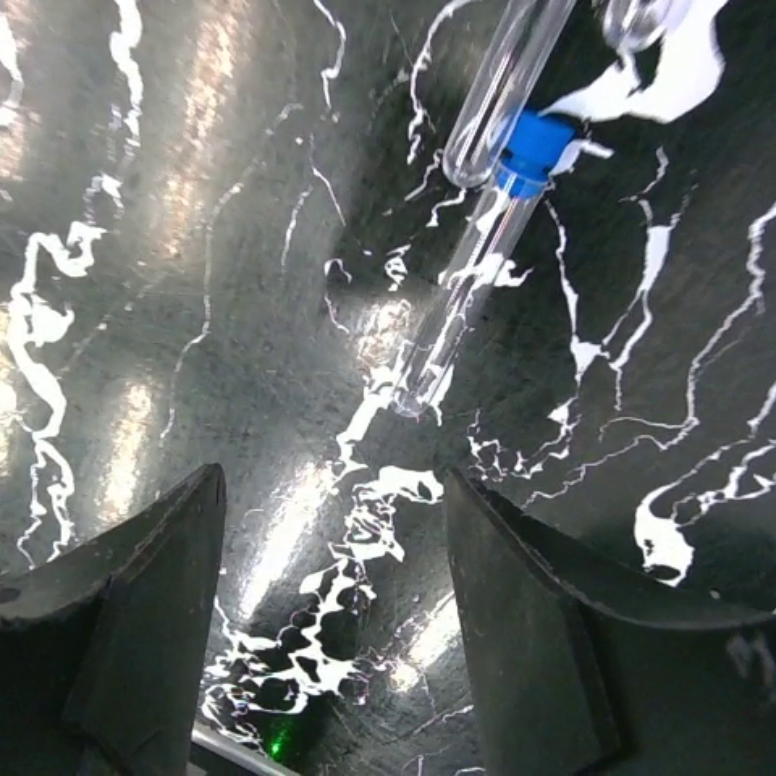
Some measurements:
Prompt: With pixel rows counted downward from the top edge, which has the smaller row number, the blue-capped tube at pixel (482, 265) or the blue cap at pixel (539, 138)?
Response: the blue cap

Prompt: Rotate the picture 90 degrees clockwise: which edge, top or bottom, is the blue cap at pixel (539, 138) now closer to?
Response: bottom

